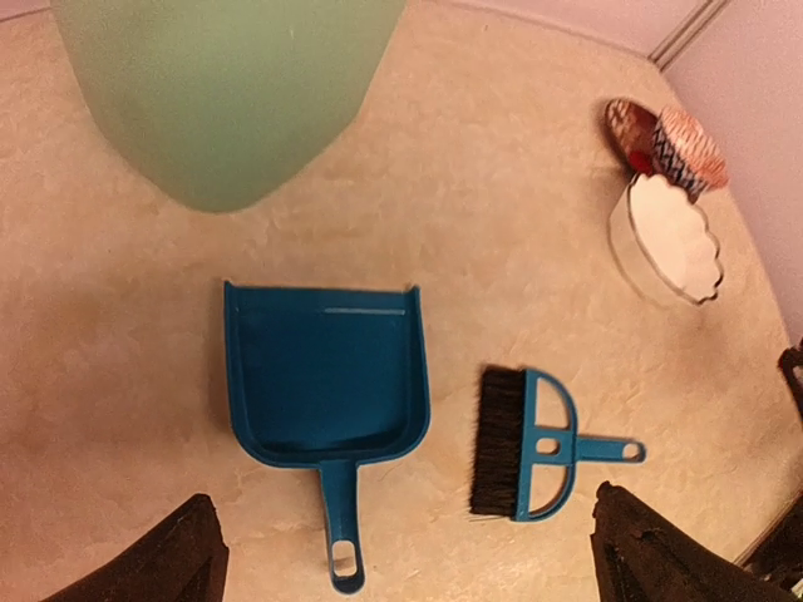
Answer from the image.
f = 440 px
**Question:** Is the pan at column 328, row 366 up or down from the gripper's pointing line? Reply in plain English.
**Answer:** The gripper should go down.

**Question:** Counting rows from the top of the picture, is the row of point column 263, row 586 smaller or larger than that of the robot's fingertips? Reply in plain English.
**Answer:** The row number is larger for point column 263, row 586.

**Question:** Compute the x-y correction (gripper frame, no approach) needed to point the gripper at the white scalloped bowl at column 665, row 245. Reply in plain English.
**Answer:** It's 27.6 centimeters right and 3.8 centimeters down.

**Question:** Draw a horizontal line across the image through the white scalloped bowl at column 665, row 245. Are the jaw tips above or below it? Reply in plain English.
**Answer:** In the image, the jaw tips are below the white scalloped bowl at column 665, row 245.

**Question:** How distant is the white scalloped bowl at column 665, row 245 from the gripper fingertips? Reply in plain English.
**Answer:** Around 43.0 centimeters, I'd say.

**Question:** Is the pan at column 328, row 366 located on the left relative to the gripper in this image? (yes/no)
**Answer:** yes

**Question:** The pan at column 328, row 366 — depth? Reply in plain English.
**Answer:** 26.8 centimeters, roughly.

